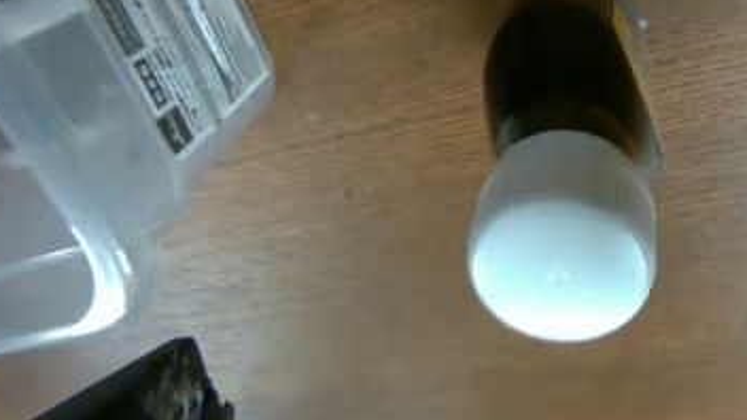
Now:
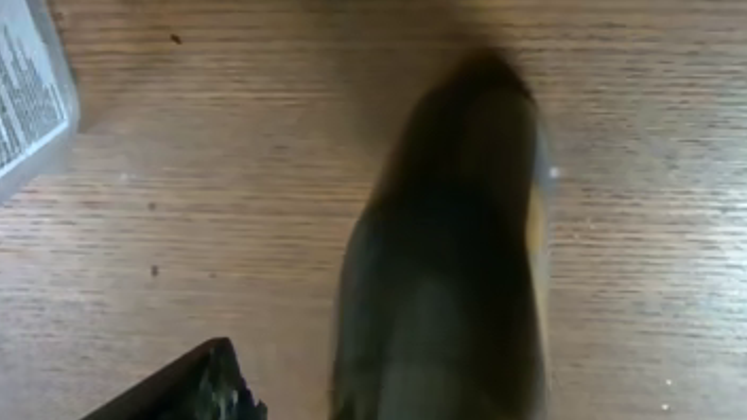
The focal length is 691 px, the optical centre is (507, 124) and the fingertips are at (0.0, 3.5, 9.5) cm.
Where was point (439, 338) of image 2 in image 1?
[558, 78]
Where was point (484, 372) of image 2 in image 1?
[593, 94]
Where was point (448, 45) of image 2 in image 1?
out of view
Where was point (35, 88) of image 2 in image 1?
[243, 46]
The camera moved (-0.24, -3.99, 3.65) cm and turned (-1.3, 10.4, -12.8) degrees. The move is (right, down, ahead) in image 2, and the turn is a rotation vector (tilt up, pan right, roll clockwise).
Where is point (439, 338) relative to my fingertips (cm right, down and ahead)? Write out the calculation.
Same point in image 1: (558, 78)
Lens distortion: small
Without the rotation = (558, 78) rotated by (1.3, -10.4, 12.8) degrees = (444, 61)
Disparity in y = 61 − 338 = -277 px
Pixels from centre = 61 − 124 = -63 px
Depth = (focal length × move down − pixels from centre × move ahead) / disparity = (691 × (-3.99) − (-63) × 3.65) / (-277) = (-2757.09 − (-229.95)) / (-277) = -2527.14 / (-277) = 9.1 cm
Right of the camera = (x − centre x) × depth / focal length = (439 − 507) × 9.1 / 691 = -0.9 cm
Down from the camera = (y − centre y) × depth / focal length = (338 − 124) × 9.1 / 691 = 2.8 cm
Offset = (right, down, depth) − fingertips = (-0.9, 2.8, 9.1) − (0.0, 3.5, 9.5) = (-0.9, -0.7, -0.4) cm
Would closing now pinch that exact spot? yes
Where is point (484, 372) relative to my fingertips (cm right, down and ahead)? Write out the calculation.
Same point in image 1: (593, 94)
Lens distortion: small
Without the rotation = (593, 94) rotated by (1.3, -10.4, 12.8) degrees = (474, 84)
Disparity in y = 84 − 372 = -288 px
Pixels from centre = 84 − 124 = -40 px
Depth = (focal length × move down − pixels from centre × move ahead) / disparity = (691 × (-3.99) − (-40) × 3.65) / (-288) = (-2757.09 − (-146)) / (-288) = -2611.09 / (-288) = 9.1 cm
Right of the camera = (x − centre x) × depth / focal length = (484 − 507) × 9.1 / 691 = -0.3 cm
Down from the camera = (y − centre y) × depth / focal length = (372 − 124) × 9.1 / 691 = 3.3 cm
Offset = (right, down, depth) − fingertips = (-0.3, 3.3, 9.1) − (0.0, 3.5, 9.5) = (-0.3, -0.2, -0.4) cm
Would closing now pinch that exact spot? yes
